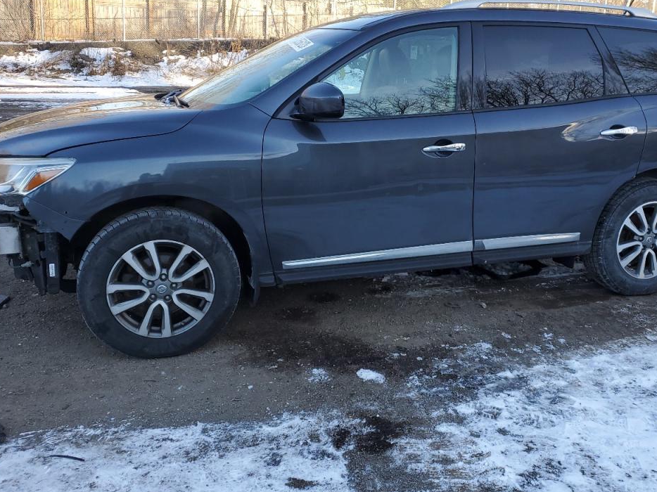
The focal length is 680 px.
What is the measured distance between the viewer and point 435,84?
4024 millimetres

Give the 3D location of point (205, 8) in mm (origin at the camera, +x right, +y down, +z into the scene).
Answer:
(-5209, -10082, 28806)

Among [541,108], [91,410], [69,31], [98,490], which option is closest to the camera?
[98,490]

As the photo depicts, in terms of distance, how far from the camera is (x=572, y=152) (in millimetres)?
4205

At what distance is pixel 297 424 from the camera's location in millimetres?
3171

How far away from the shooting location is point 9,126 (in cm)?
414

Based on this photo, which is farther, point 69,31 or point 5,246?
point 69,31

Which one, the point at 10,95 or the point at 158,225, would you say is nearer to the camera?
the point at 158,225

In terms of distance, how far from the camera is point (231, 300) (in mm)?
3808

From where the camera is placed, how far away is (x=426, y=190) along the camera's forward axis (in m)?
3.95

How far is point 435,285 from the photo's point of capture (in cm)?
494

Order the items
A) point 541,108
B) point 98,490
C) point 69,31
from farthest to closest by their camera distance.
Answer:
point 69,31 > point 541,108 > point 98,490

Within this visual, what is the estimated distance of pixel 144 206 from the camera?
3.72 meters

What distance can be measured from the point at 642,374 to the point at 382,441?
1550 mm

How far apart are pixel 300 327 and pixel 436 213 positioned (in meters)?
1.09

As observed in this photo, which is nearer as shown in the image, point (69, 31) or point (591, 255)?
point (591, 255)

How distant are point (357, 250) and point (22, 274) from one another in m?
1.83

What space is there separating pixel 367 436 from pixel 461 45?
240 centimetres

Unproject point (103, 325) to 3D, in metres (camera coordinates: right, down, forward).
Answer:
(-1.18, 0.41, 3.68)

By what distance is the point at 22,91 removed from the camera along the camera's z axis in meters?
18.3

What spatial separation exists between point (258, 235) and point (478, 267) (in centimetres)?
216

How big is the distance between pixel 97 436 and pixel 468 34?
3005mm

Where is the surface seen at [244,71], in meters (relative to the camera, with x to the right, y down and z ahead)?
(-0.55, -1.14, 4.44)
